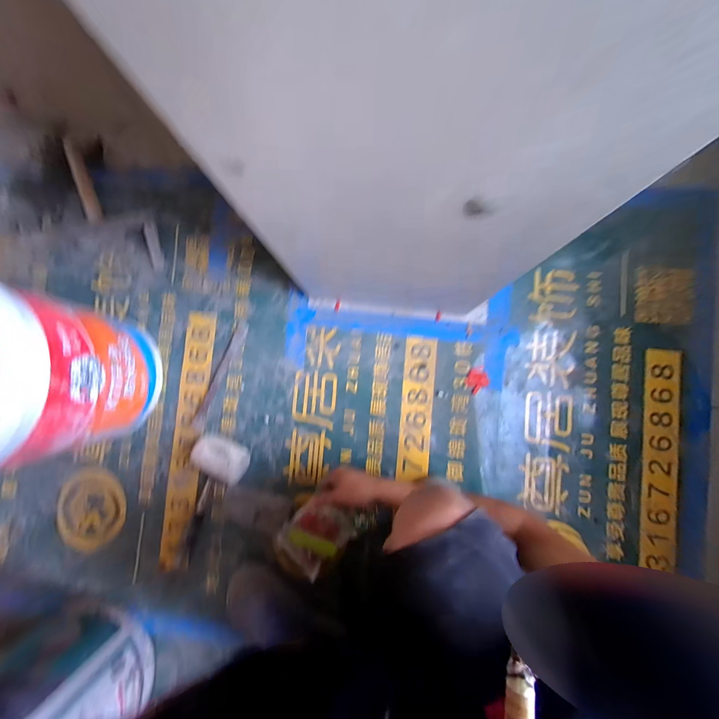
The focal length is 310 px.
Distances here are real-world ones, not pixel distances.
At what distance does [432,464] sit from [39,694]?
73.0cm

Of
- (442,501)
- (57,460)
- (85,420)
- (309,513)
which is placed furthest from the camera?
(57,460)

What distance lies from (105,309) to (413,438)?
2.477 feet

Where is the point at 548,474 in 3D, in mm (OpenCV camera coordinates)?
(391, 239, 649)

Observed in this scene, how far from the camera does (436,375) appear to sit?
0.666 metres

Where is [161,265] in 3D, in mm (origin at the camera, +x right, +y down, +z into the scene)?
(-452, -215, 706)

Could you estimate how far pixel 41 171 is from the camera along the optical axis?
0.720m

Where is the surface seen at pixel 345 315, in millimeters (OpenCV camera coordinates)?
(-31, -96, 681)

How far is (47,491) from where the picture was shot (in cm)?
69.6

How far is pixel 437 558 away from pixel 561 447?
1.748 feet

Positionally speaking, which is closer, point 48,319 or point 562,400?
point 48,319

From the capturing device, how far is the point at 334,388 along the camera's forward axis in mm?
671

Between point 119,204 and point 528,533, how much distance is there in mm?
1023

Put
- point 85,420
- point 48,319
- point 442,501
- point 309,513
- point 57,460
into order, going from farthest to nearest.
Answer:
point 57,460 > point 309,513 > point 85,420 > point 48,319 > point 442,501

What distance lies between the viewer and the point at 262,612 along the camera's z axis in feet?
1.867

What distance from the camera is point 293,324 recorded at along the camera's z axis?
0.684 m

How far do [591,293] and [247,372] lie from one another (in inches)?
29.66

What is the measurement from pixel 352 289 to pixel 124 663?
850mm

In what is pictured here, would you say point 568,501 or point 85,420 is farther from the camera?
point 568,501

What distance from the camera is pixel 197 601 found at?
65.7cm

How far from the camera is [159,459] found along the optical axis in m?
0.680

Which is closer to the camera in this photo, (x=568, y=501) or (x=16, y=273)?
(x=568, y=501)

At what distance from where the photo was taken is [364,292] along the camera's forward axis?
0.671 meters
